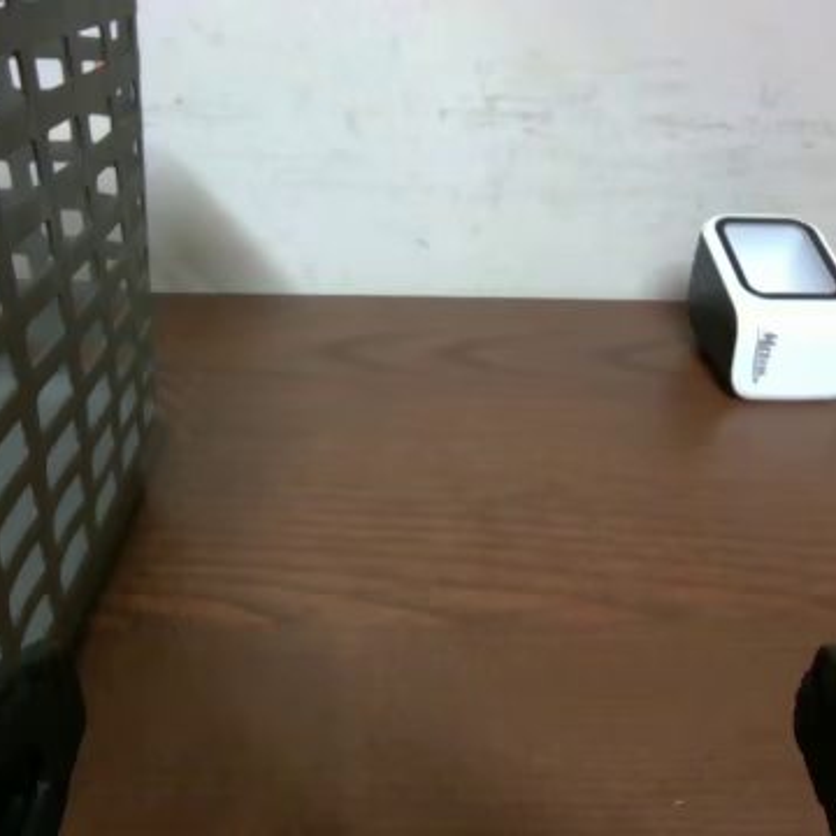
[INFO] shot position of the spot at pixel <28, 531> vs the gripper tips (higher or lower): higher
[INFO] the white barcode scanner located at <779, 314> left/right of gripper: right
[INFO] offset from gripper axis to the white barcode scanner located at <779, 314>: right 21.4 cm, down 7.5 cm
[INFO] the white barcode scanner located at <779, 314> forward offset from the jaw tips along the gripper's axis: 37.9 cm
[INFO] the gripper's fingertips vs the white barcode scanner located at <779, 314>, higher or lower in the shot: lower
